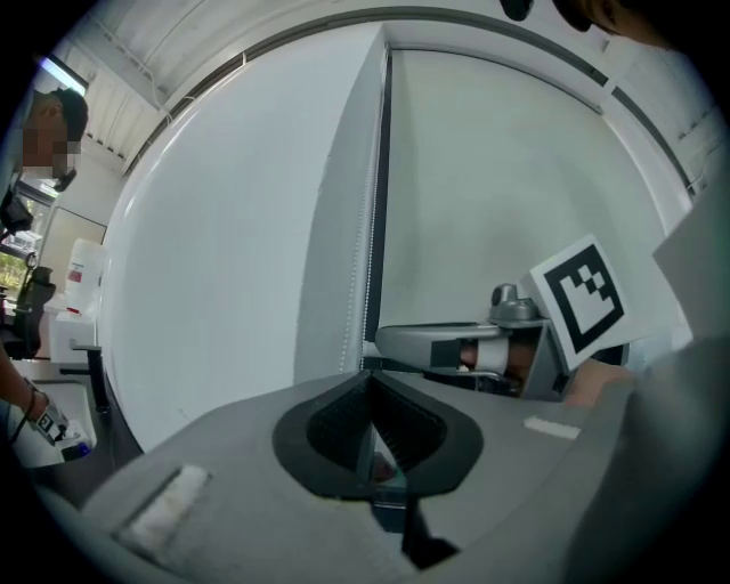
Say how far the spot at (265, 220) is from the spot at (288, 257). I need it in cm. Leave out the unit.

4

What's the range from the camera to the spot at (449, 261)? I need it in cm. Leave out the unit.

26

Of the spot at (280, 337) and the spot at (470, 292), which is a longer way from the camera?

spot at (470, 292)

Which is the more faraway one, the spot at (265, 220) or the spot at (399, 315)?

spot at (399, 315)

